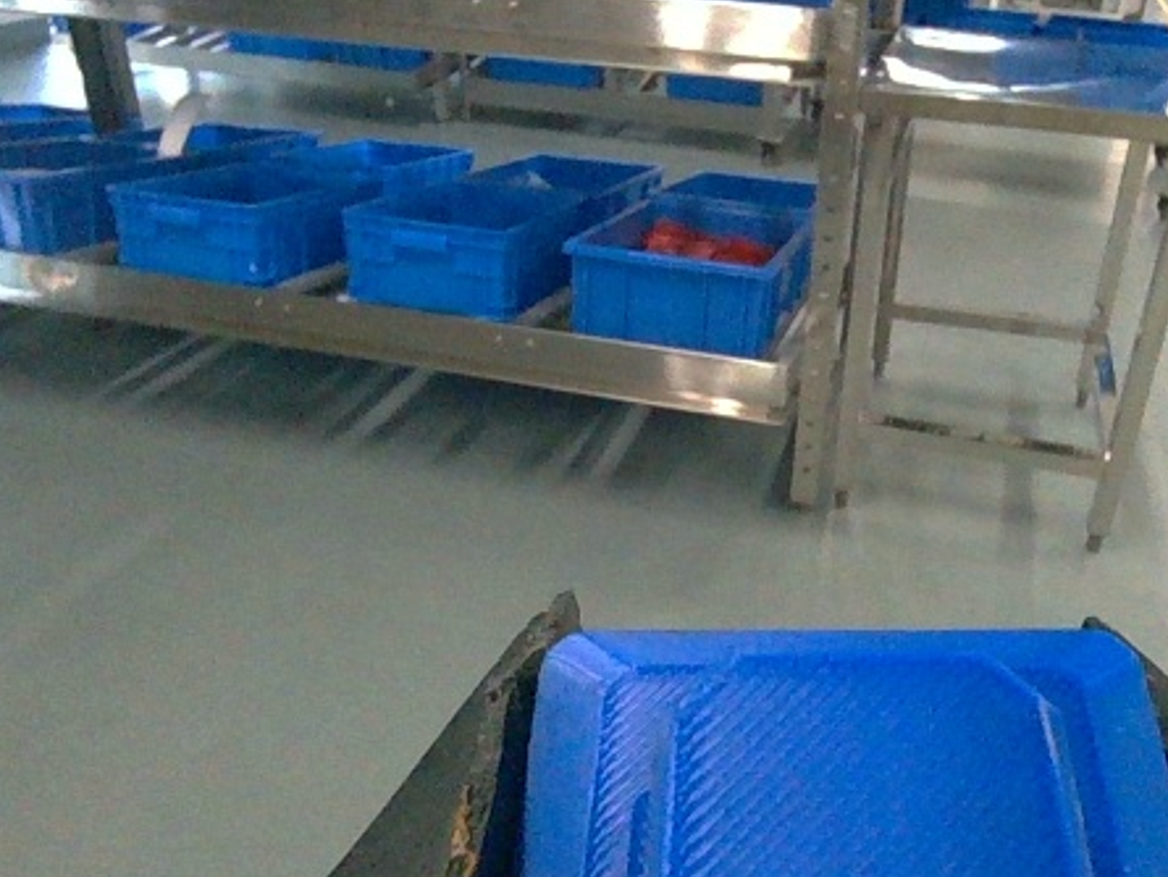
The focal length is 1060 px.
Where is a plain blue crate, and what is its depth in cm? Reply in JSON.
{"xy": [683, 303], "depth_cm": 174.1}
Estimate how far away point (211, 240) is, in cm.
190.0
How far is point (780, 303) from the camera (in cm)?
182.9
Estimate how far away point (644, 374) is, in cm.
178.1
